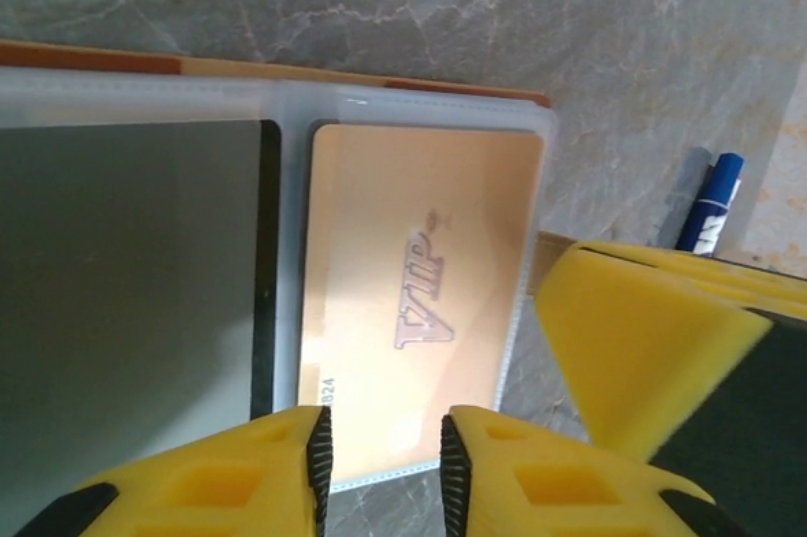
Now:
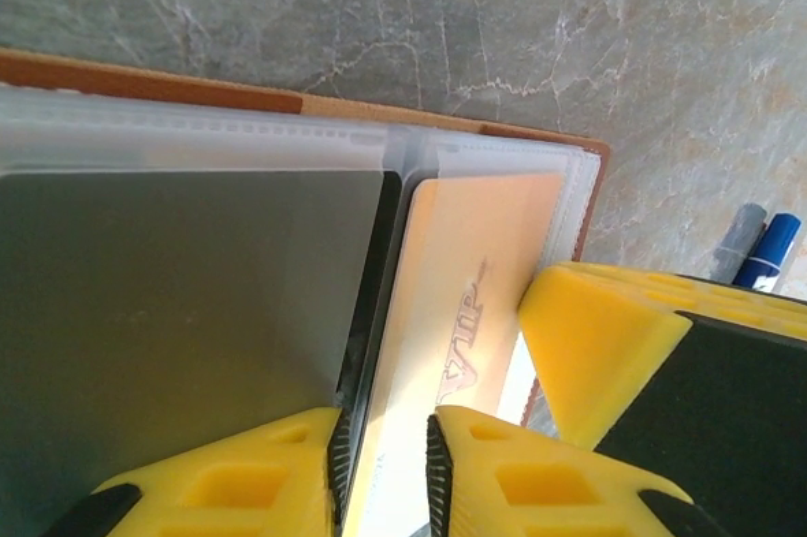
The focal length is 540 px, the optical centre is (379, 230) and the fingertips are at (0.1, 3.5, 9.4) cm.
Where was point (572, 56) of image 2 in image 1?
out of view
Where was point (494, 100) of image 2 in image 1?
[341, 27]
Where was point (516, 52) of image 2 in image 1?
out of view
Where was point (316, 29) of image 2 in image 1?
out of view
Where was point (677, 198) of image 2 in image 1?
[595, 136]
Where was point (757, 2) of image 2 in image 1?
out of view
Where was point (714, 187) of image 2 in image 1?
[639, 125]
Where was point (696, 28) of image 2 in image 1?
out of view
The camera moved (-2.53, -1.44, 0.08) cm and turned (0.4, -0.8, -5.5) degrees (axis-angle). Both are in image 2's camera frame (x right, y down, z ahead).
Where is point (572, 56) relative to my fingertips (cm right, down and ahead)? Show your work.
Match in image 1: out of view, so can't triangulate
Estimated depth ≈ 12.1 cm
Right of the camera = (x − centre x) × depth ÷ focal length = (572 − 379) × 12.1 ÷ 540 = 4.3 cm
Down from the camera = (y − centre y) × depth ÷ focal length = (56 − 230) × 12.1 ÷ 540 = -3.9 cm
Offset = (right, down, depth) − fingertips = (4.3, -3.9, 12.1) − (0.1, 3.5, 9.4) = (4.2, -7.4, 2.7) cm
Would the fingertips close on that exact spot? no
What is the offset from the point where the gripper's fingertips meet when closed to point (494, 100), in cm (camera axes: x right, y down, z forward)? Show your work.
Match in image 1: (341, 27)
Lens distortion: small
Corrected for the turn = (341, 27) rotated by (-0.4, 0.8, 5.5) degrees = (368, 29)
Disparity in x = 368 − 494 = -126 px
Pixels from centre = 368 − 379 = -11 px
Depth = (focal length × move right − pixels from centre × move ahead) ÷ disparity = (540 × (-2.53) − (-11) × 0.08) ÷ (-126) = (-1366.2 − (-0.88)) ÷ (-126) = -1365.32 ÷ (-126) = 10.8 cm
Right of the camera = (x − centre x) × depth ÷ focal length = (494 − 379) × 10.8 ÷ 540 = 2.3 cm
Down from the camera = (y − centre y) × depth ÷ focal length = (100 − 230) × 10.8 ÷ 540 = -2.6 cm
Offset = (right, down, depth) − fingertips = (2.3, -2.6, 10.8) − (0.1, 3.5, 9.4) = (2.2, -6.1, 1.4) cm
Would the fingertips close on that exact spot? no
